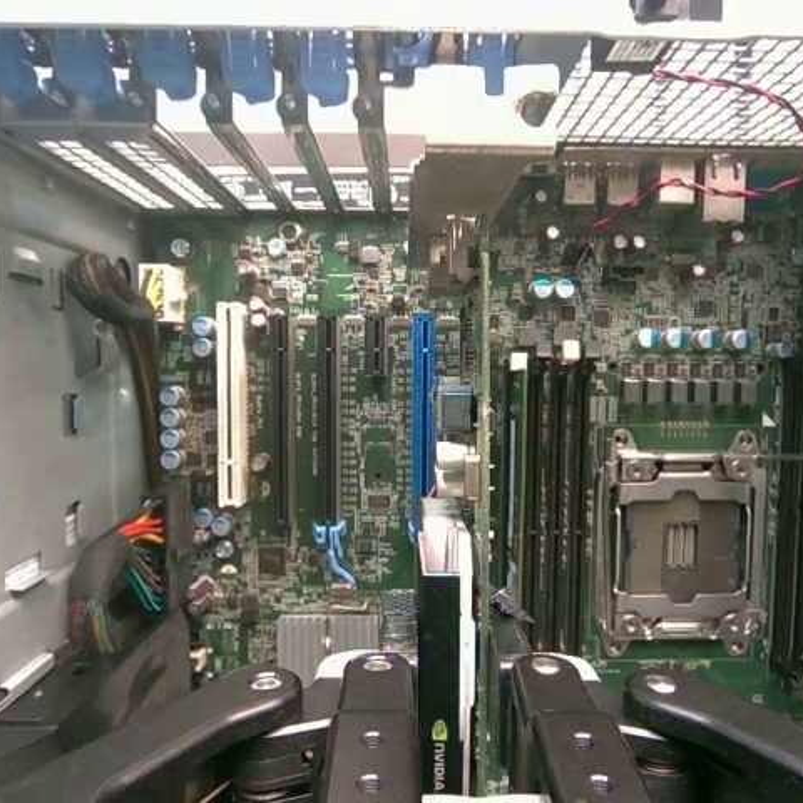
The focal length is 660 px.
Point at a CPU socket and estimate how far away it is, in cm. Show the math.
Position in the image: (681, 544)
Edge pixels: (679, 639), (682, 451)
Size in the image = sqrt((682 - 679)^2 + (639 - 451)^2) = 188 px
Physical size ≈ 8.4 cm
Depth = focal length * physical size / size in the image = 660 * 8.4 / 188 = 29.5 cm
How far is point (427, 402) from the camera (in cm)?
28.4
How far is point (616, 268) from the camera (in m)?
0.276
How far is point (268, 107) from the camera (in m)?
0.176
